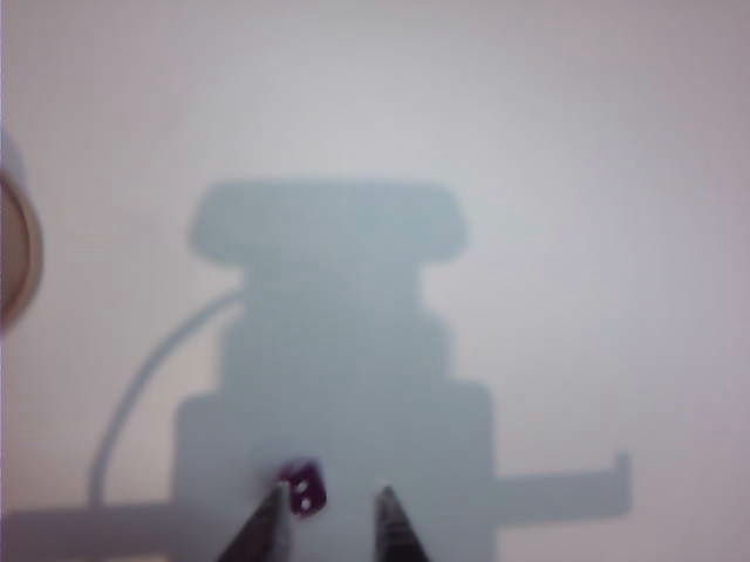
From fingertips to the purple die @ (x=305, y=491), what's the distance?

About 5.9 cm

